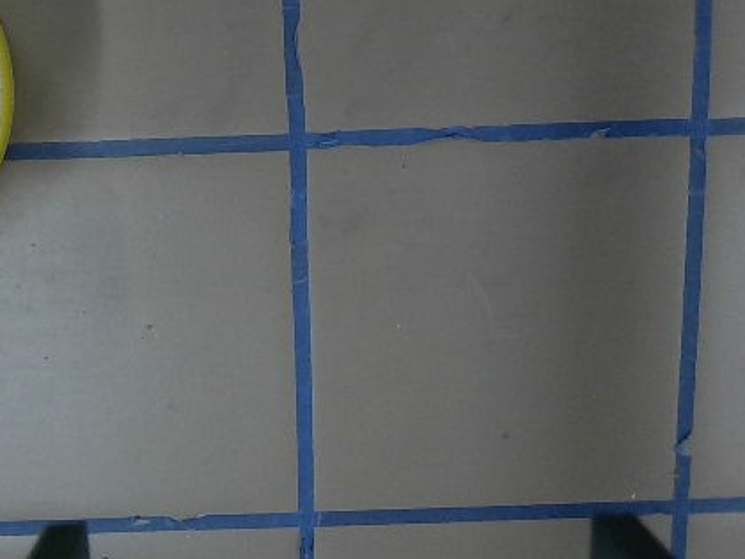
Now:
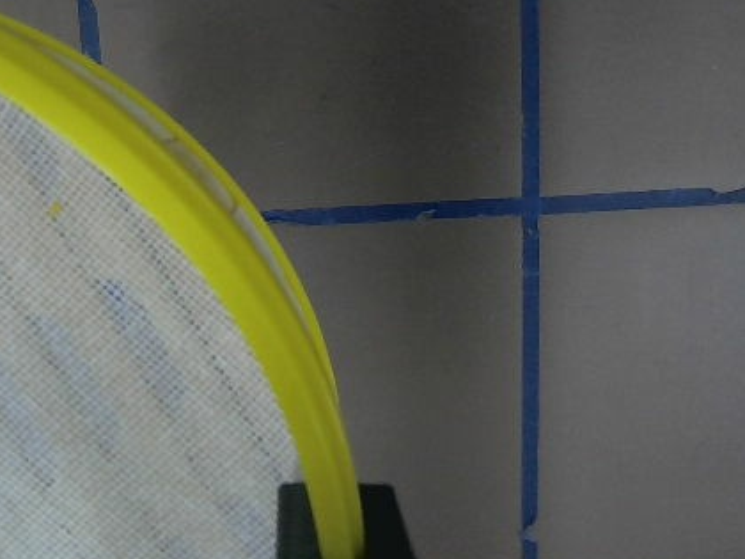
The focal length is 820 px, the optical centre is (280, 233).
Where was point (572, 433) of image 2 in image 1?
[729, 351]
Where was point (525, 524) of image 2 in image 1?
[680, 438]
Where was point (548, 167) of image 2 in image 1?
[719, 90]
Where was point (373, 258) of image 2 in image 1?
[546, 174]
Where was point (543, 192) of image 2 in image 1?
[712, 114]
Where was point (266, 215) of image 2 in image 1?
[446, 131]
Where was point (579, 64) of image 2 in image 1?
out of view
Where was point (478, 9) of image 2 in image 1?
out of view
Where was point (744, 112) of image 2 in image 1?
out of view
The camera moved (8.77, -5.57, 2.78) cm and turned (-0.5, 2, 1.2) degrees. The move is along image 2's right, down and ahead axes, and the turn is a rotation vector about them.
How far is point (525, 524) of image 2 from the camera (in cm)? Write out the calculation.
Same point in image 1: (680, 438)
Lens distortion: small
Without the rotation = (680, 438) rotated by (0.5, -2, -1.2) degrees = (648, 419)
Parallax in x = 648 − 525 = 123 px
Pixels from centre = 648 − 280 = 368 px
Depth = (focal length × move right − pixels from centre × move ahead) / parallax = (820 × 8.77 − 368 × 2.78) / 123 = (7191.4 − 1023.04) / 123 = 6168.36 / 123 = 50.1 cm
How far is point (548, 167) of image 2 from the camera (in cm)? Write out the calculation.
Same point in image 1: (719, 90)
Lens distortion: small
Without the rotation = (719, 90) rotated by (0.5, -2, -1.2) degrees = (680, 76)
Parallax in x = 680 − 548 = 132 px
Pixels from centre = 680 − 280 = 400 px
Depth = (focal length × move right − pixels from centre × move ahead) / parallax = (820 × 8.77 − 400 × 2.78) / 132 = (7191.4 − 1112) / 132 = 6079.4 / 132 = 46.1 cm
